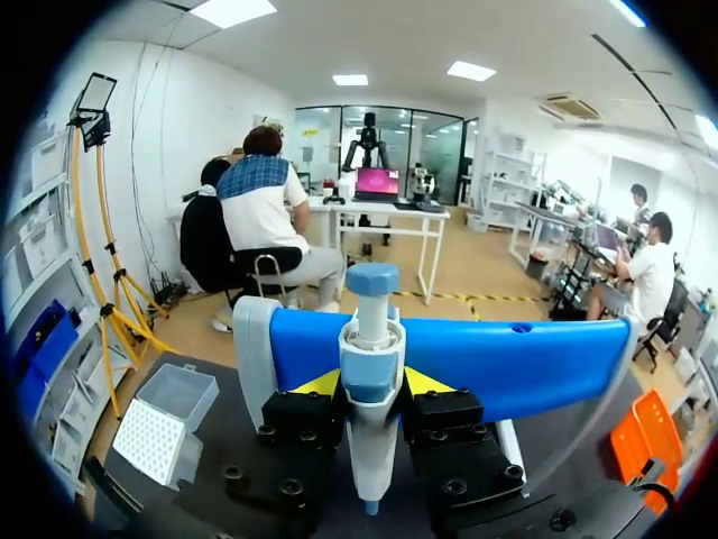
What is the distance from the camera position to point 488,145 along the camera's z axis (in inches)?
135.25

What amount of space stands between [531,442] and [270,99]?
512.8 cm

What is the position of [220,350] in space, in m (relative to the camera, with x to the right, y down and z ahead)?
(-0.991, 0.459, 1.296)

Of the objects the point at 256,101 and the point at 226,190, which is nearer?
the point at 226,190

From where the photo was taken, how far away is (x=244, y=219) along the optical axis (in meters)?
0.891

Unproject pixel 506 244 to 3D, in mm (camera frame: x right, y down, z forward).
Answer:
(2134, -583, 3302)

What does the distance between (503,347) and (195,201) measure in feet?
4.882

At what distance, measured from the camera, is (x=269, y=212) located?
0.908 m

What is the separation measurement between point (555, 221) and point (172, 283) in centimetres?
422.2

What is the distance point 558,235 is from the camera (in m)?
3.543

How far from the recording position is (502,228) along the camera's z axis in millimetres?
3976

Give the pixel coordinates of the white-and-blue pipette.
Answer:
(370, 420)

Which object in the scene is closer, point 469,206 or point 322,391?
point 322,391

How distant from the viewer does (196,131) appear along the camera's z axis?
177.4cm

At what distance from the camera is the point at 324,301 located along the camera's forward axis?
1594mm

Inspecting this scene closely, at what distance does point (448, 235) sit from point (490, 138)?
217.0cm

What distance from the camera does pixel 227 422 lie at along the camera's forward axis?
0.895 ft

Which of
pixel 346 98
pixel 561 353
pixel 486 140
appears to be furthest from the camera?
pixel 346 98
